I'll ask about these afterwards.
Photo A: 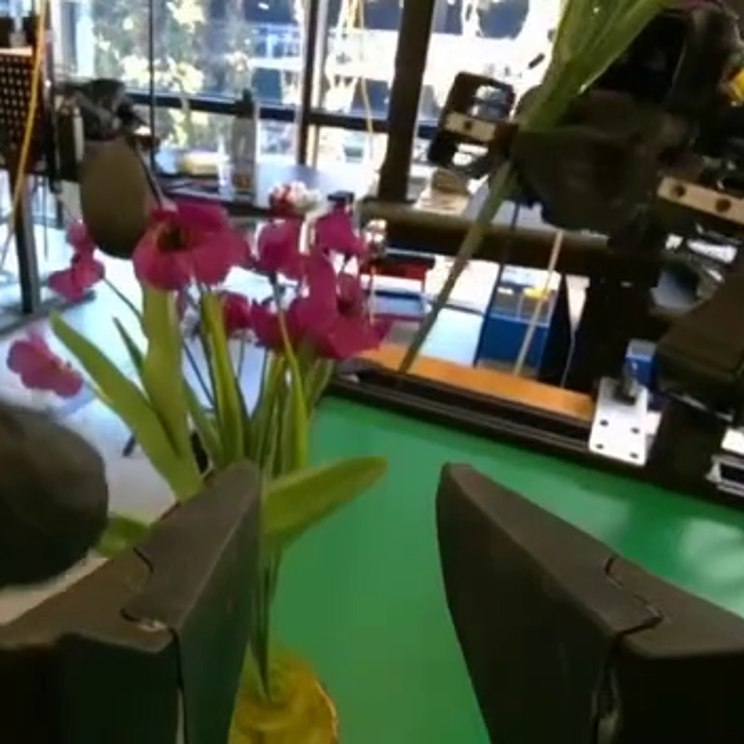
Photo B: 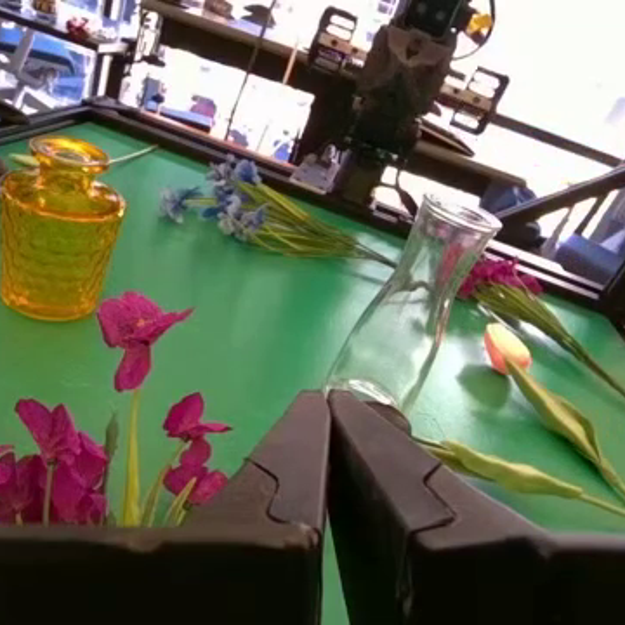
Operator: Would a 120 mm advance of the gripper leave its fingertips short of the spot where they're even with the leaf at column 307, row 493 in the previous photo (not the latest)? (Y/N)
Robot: N
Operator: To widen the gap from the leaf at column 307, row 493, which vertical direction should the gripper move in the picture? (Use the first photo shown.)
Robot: up
